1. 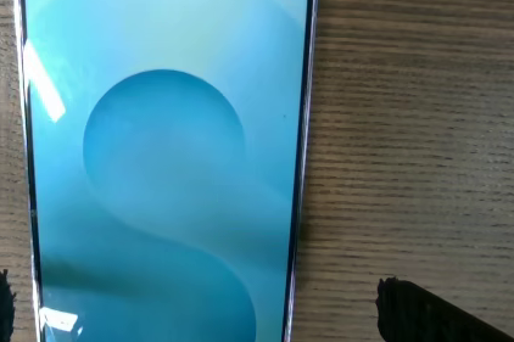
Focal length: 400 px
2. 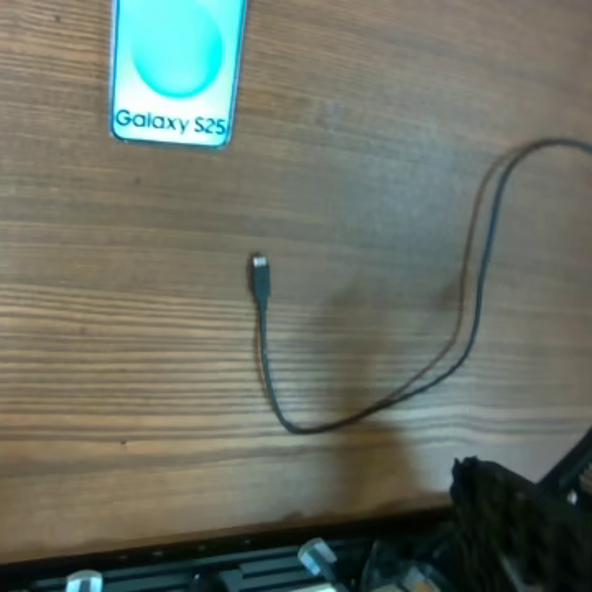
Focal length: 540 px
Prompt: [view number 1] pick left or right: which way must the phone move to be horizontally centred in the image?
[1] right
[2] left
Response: [1]

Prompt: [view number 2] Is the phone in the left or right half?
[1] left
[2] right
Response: [1]

